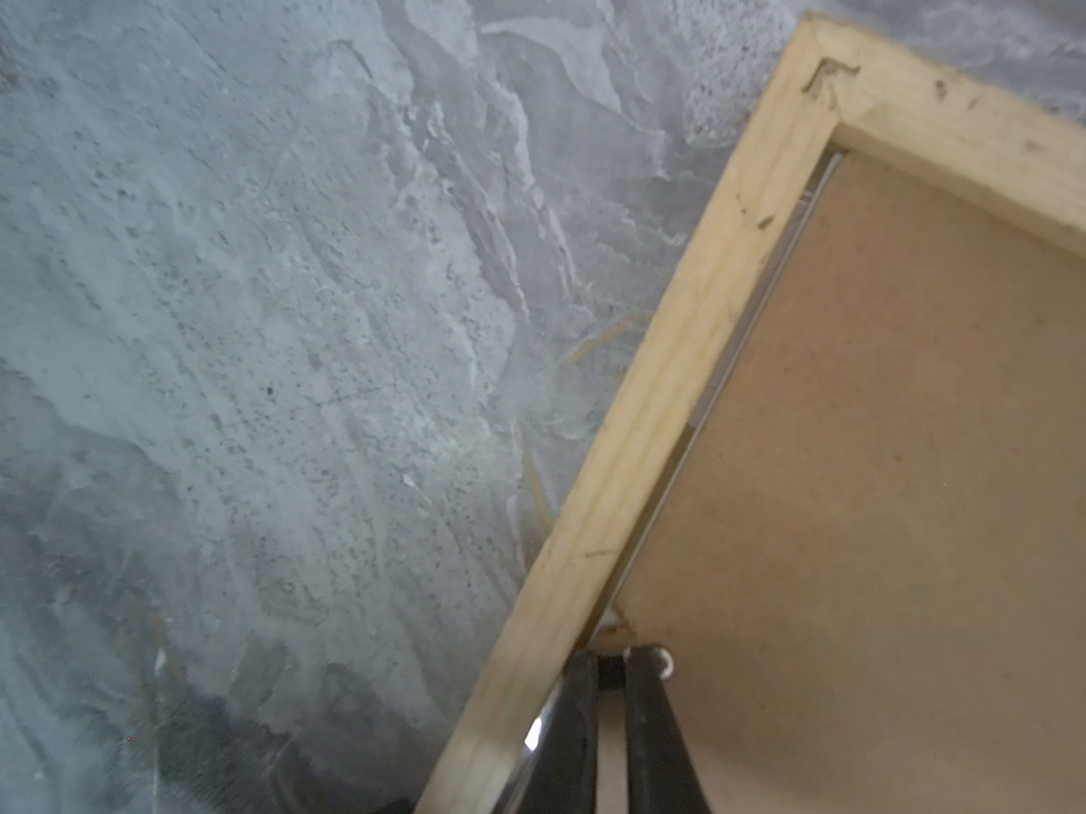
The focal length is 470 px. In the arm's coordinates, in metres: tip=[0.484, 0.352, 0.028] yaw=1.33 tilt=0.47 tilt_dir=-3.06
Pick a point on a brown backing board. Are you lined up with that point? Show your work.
Brown backing board: at (971, 581)
Where the gripper would land: (618, 637)
Error right in the picture ≈ 0.070 m
Error up in the picture ≈ 0.020 m
Picture right, in the arm's axes = (cos(yaw), sin(yaw)) = (cos(1.33), sin(1.33)) = (0.238, 0.971)
Picture up, in the arm's axes = (-sin(yaw), cos(yaw)) = (-0.971, 0.238)
Move = error right · picture right + error up · picture up = 0.070 · (0.238, 0.971) + 0.020 · (-0.971, 0.238) = (-0.003, 0.073) m
Target = tip + move = (0.484, 0.352) + (-0.003, 0.073) = (0.481, 0.425) m
Distance to move = √((-0.003)² + 0.073²) = 0.073 m
Lined up (within 0.02 m)? 0.073 ≥ 0.02, so no
